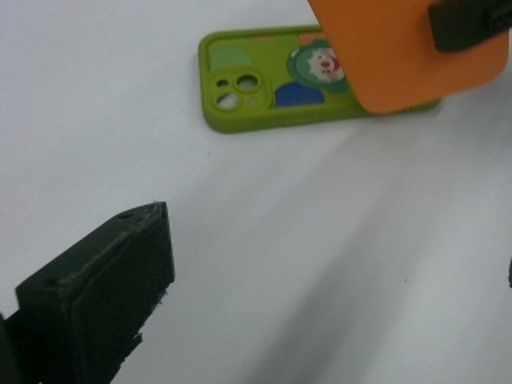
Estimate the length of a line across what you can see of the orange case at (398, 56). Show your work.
Real size ≈ 7.6 cm
Opposite edges: (338, 56), (506, 56)
Size in pixels = 506 - 338 = 168 px
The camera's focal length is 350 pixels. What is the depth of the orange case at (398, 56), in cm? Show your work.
Distance from the camera = focal length × real size / size in pixels = 350 × 7.6 / 168 = 15.8 cm
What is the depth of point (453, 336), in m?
0.157
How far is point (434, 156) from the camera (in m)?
0.203
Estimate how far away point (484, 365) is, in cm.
15.3
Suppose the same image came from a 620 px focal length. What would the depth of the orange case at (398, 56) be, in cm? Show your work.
Distance from the camera = focal length × real size / size in pixels = 620 × 7.6 / 168 = 28.0 cm
